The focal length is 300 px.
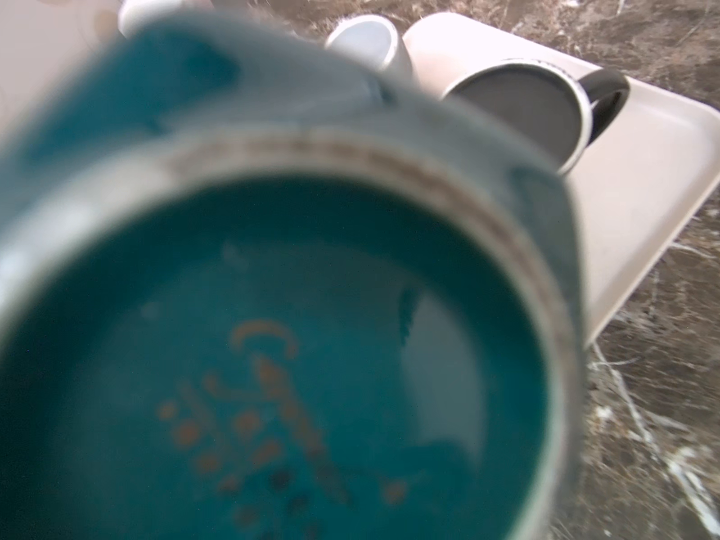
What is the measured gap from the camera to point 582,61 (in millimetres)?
254

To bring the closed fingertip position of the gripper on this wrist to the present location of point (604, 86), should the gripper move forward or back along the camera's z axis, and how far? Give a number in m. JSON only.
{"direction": "forward", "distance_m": 0.077}

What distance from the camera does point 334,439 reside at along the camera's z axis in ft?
0.176

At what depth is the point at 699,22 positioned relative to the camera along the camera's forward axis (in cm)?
24.7

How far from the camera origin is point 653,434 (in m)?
0.194

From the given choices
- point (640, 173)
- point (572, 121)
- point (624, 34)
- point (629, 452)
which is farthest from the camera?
point (624, 34)

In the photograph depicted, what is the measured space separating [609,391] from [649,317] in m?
0.054

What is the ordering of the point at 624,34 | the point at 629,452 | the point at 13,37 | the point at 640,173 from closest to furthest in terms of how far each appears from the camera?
the point at 629,452 → the point at 640,173 → the point at 624,34 → the point at 13,37

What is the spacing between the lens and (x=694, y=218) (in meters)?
0.215

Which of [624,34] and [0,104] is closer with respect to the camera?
[624,34]

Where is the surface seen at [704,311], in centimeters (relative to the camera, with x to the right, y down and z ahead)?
(21.9, 2.5, 20.2)

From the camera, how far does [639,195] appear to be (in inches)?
8.84

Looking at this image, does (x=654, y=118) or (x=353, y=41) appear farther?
(x=654, y=118)

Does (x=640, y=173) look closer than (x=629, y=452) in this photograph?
No

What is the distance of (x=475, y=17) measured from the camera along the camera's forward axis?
0.994 ft

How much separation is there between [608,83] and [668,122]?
0.350 feet

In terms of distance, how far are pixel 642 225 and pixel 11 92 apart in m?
0.797

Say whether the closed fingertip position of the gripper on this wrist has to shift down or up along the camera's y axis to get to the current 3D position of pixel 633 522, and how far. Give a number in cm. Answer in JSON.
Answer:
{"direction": "down", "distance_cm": 9.0}

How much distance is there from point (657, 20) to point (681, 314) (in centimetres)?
22.6

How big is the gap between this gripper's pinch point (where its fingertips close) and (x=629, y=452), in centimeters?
20.6

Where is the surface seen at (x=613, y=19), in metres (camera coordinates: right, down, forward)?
(0.215, -0.201, 0.266)

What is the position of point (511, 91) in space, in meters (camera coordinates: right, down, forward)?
(0.082, -0.091, 0.167)

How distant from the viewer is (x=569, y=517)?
0.195 meters

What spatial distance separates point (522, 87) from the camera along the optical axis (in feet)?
0.543

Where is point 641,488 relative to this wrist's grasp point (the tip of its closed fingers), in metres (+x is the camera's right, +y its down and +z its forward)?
(0.174, 0.073, 0.095)

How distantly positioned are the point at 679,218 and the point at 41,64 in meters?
0.814

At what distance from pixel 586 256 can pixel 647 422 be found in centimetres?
10.3
